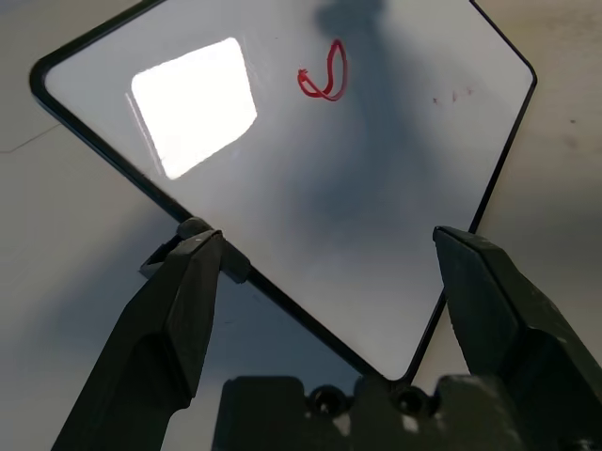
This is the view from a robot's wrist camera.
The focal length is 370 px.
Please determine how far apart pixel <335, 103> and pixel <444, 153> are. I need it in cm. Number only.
8.2

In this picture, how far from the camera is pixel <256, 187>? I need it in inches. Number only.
7.3

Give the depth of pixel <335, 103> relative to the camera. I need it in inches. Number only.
8.6

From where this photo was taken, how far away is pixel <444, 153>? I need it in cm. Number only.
24.4

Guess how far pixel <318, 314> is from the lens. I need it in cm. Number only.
18.3

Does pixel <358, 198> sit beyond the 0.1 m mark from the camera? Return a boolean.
true

